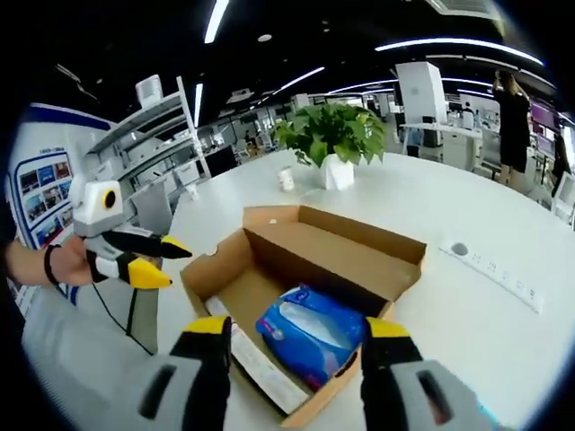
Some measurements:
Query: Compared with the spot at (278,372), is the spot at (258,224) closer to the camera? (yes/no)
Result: no
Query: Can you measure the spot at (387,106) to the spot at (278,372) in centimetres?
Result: 646.3 cm
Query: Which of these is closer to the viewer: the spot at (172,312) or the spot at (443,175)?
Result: the spot at (172,312)
